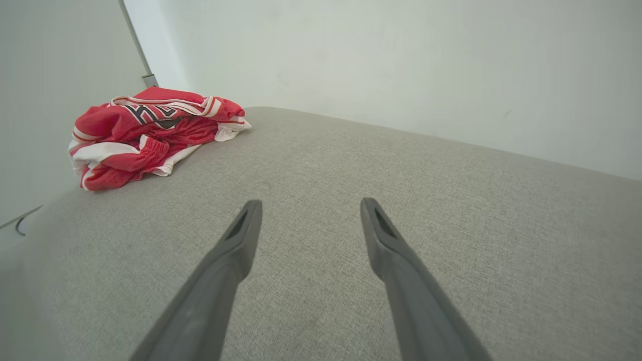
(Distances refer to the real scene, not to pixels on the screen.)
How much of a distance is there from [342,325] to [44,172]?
1106mm

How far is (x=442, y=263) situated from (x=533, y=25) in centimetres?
44.9

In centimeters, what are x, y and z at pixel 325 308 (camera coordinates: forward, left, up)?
(17.2, -0.4, -9.1)

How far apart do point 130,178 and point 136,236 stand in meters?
0.127

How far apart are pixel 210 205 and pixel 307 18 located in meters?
0.544

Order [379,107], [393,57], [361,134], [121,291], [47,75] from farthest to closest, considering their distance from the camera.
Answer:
[47,75] → [379,107] → [393,57] → [361,134] → [121,291]

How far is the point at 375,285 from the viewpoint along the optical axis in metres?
0.180

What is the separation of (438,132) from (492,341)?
479 mm

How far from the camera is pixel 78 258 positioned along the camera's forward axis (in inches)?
9.77

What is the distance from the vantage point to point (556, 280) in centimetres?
16.9

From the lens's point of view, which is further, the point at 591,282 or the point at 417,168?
the point at 417,168

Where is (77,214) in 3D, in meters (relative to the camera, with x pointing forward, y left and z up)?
(0.306, 0.312, -0.045)

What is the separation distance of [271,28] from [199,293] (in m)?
0.760

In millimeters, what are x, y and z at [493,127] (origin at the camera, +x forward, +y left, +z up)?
(483, -348, 105)

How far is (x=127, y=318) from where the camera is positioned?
18.9 centimetres

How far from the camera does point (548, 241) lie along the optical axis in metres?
0.195

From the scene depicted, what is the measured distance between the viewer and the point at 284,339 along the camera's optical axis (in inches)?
6.34

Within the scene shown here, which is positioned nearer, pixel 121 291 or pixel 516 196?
pixel 121 291

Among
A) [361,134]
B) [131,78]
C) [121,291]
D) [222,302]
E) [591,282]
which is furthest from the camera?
[131,78]

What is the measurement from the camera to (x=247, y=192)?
0.916 feet

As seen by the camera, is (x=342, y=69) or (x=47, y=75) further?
(x=47, y=75)

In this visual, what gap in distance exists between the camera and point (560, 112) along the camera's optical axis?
0.412 metres

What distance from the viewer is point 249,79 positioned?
0.820 meters
